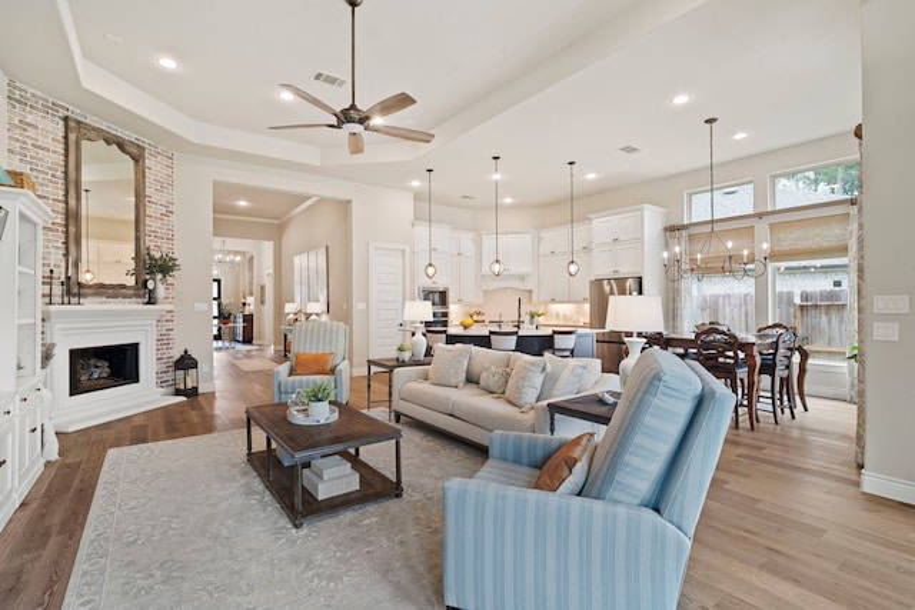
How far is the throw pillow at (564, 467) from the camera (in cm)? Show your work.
Endpoints: (584, 432), (556, 492)
Real size ≈ 25.4 cm
Size in pixels = √((584 − 556)² + (492 − 432)²) = 66 px
Focal length ≈ 450 px
Depth = focal length × real size ÷ size in pixels = 450 × 25.4 ÷ 66 = 173.2 cm
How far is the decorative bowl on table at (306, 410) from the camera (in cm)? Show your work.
Endpoints: (286, 414), (339, 412)
Real size ≈ 35.2 cm
Size in pixels = √((339 − 286)² + (414 − 412)²) = 53 px
Depth = focal length × real size ÷ size in pixels = 450 × 35.2 ÷ 53 = 298.9 cm
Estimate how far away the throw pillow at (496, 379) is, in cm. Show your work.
Endpoints: (479, 379), (509, 379)
Real size ≈ 26.1 cm
Size in pixels = 509 − 479 = 30 px
Depth = focal length × real size ÷ size in pixels = 450 × 26.1 ÷ 30 = 391.5 cm
